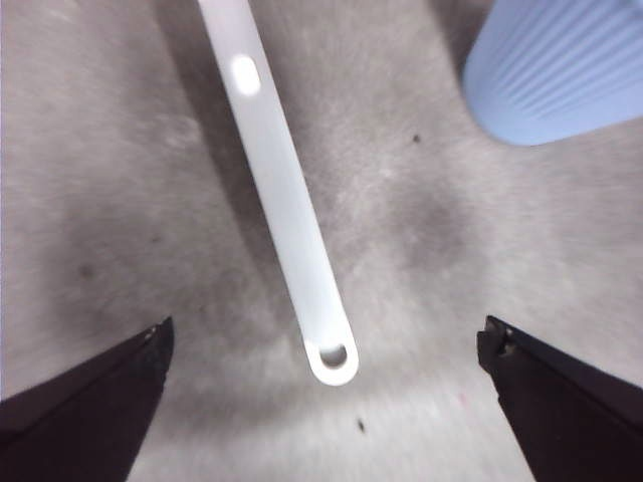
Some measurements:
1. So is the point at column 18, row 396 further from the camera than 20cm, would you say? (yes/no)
No
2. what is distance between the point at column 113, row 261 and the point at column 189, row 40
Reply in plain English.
Approximately 9.8cm.
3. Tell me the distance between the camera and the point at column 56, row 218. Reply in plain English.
18.2cm, roughly.
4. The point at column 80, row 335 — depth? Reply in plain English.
Maybe 17.8cm.
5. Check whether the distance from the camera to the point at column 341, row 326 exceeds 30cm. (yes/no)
No
